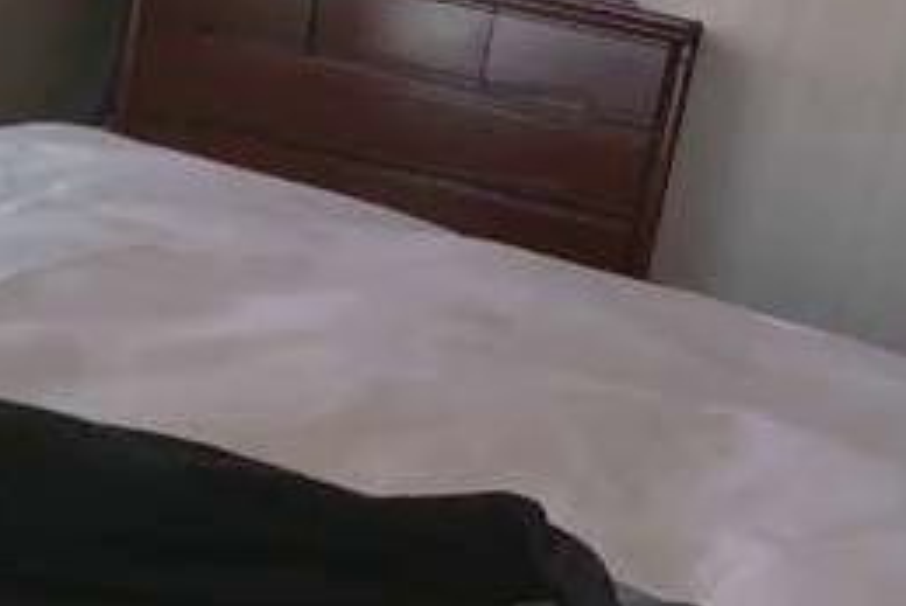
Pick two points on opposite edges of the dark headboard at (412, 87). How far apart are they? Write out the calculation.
Physical size ≈ 111.6 cm
Edges: (131, 24), (673, 147)
Apparent size = sqrt((673 - 131)^2 + (147 - 24)^2) = 556 px
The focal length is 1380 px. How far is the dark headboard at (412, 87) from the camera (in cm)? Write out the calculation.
Depth = focal length * physical size / apparent size = 1380 * 111.6 / 556 = 277.0 cm
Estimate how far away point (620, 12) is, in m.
2.621
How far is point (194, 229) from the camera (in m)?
0.948
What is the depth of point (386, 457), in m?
0.599
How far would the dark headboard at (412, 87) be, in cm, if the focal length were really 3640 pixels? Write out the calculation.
Depth = focal length * physical size / apparent size = 3640 * 111.6 / 556 = 730.6 cm
